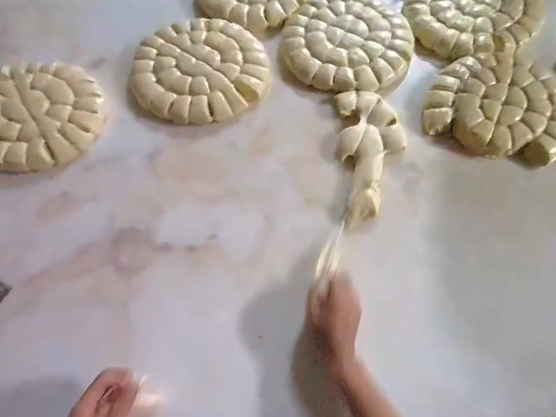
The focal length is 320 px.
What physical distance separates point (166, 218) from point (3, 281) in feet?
0.888

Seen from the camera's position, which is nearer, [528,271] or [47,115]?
[528,271]

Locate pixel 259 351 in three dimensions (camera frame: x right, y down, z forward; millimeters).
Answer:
(-25, 217, 482)

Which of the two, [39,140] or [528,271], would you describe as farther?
[39,140]

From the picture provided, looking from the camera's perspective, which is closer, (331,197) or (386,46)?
(331,197)

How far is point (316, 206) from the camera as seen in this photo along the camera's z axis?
57.3 centimetres

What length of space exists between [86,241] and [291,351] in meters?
0.393

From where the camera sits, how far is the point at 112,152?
2.093ft

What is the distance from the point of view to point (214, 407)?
0.451 meters

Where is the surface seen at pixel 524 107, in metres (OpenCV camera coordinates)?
(0.440, -0.179, 0.535)

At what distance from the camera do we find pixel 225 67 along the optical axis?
66.2cm

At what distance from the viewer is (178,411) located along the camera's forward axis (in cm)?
43.9

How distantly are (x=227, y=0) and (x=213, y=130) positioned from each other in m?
0.307

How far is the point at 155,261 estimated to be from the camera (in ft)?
1.826

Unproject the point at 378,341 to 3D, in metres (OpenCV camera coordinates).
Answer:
(0.191, 0.252, 0.578)

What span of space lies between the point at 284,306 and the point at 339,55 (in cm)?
48.6

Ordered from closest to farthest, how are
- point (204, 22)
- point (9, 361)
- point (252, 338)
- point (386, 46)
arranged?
1. point (252, 338)
2. point (9, 361)
3. point (386, 46)
4. point (204, 22)

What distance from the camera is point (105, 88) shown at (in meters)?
0.690

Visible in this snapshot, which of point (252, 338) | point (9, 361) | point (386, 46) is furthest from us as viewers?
point (386, 46)

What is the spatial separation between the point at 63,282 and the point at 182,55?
0.472 m

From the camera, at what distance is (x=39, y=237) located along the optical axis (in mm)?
605

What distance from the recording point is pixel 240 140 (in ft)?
2.082

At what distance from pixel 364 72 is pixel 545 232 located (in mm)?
460
